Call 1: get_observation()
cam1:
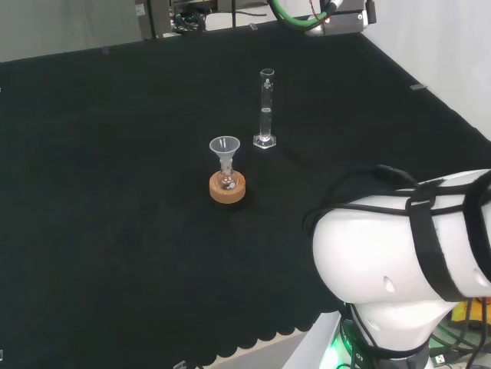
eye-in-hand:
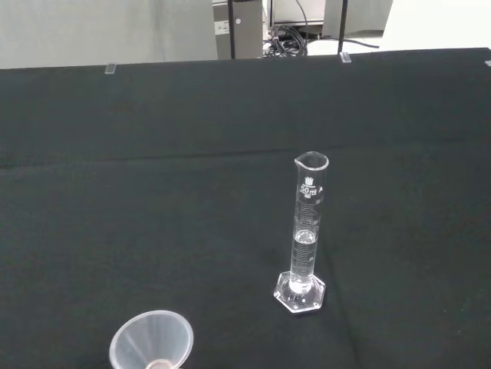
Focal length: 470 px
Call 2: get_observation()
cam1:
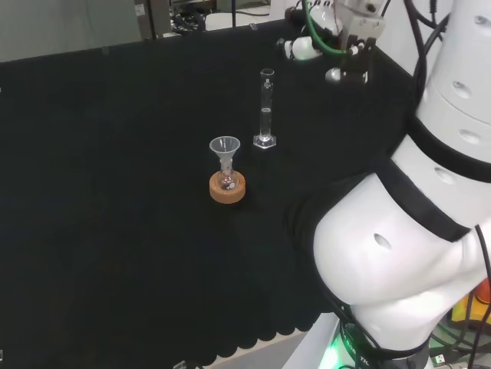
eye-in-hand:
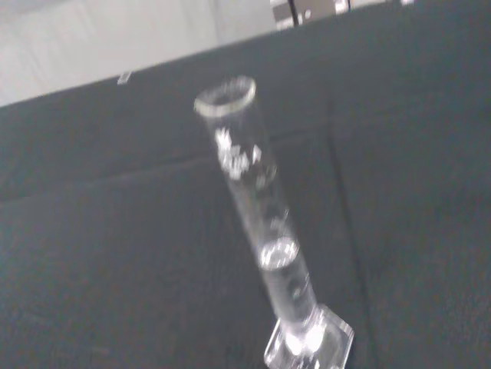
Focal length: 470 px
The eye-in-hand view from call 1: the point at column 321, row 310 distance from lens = 21.2in.
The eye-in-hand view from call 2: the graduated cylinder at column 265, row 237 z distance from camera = 10.2in.
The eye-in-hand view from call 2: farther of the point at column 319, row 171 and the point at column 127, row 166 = The point at column 127, row 166.
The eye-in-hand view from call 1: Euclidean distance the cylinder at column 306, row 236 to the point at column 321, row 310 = 4.3in.
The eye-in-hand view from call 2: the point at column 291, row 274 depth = 10.8in.
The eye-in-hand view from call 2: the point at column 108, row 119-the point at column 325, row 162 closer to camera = The point at column 325, row 162.
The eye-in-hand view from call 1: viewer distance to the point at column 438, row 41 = 50.5in.
